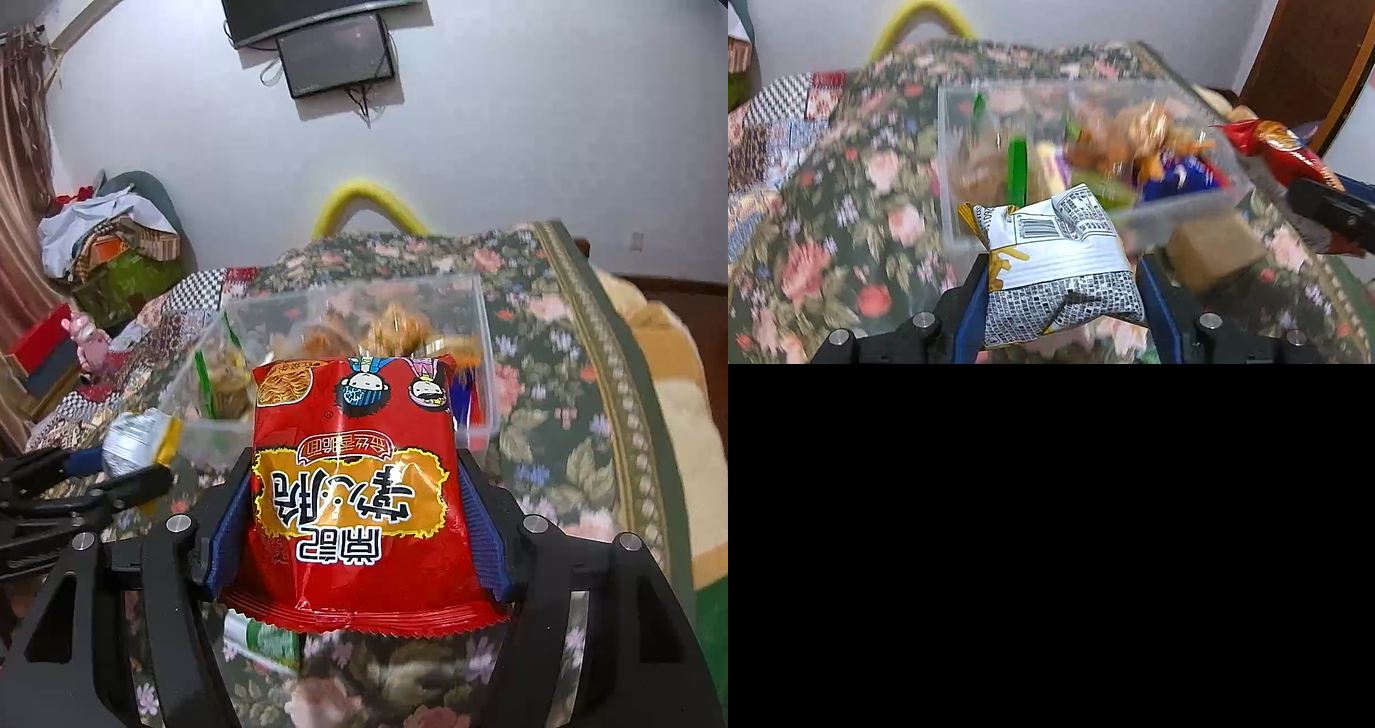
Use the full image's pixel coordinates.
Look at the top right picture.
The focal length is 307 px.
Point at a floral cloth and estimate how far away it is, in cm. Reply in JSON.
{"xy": [835, 239], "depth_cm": 19.8}
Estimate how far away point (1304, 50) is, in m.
1.408
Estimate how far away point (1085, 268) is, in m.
0.100
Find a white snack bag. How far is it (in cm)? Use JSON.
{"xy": [1053, 239], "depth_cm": 10.7}
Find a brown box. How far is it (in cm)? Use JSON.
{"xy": [1212, 254], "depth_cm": 21.3}
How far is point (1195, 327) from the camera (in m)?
0.075
